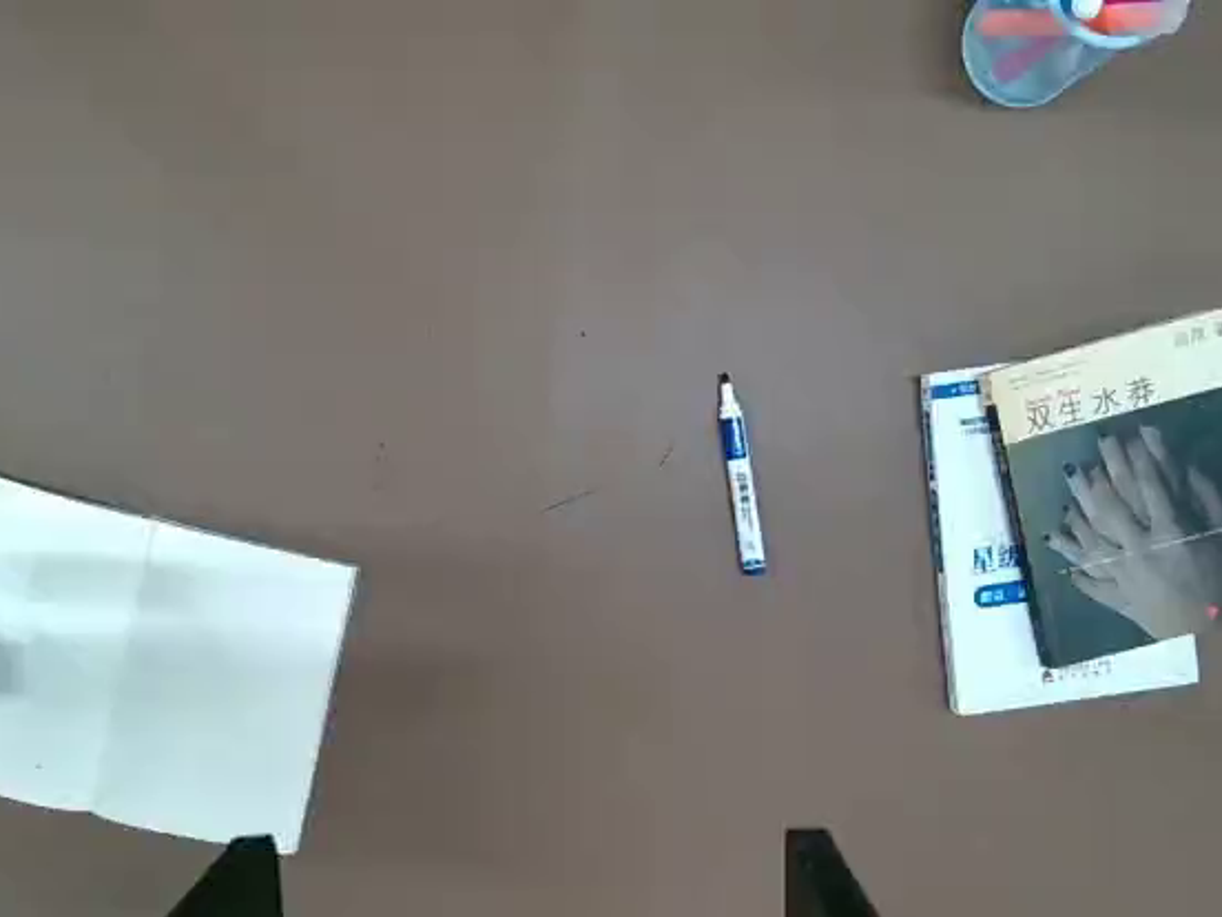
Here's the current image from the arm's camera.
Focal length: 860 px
**Question:** The notebook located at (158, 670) lands on which side, left or right, if the image is flipped side-to-side?
(A) left
(B) right
**Answer:** B

**Question:** To push the page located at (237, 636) off the farther of the photo's left and right edges, which side of it do I poke, right or left?
(A) left
(B) right
**Answer:** A

